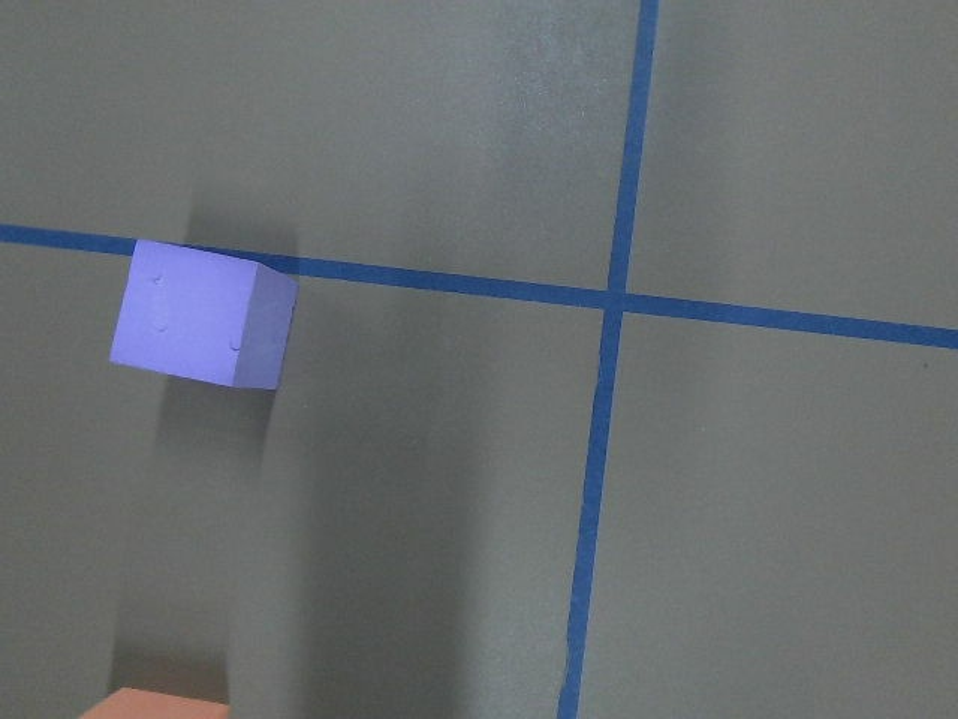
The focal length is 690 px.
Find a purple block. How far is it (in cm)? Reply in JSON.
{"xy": [204, 315], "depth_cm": 32.7}
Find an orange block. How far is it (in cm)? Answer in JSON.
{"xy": [124, 697], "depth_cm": 36.3}
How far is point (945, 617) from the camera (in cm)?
35.7
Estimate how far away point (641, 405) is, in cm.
37.2
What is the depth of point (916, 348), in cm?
36.7
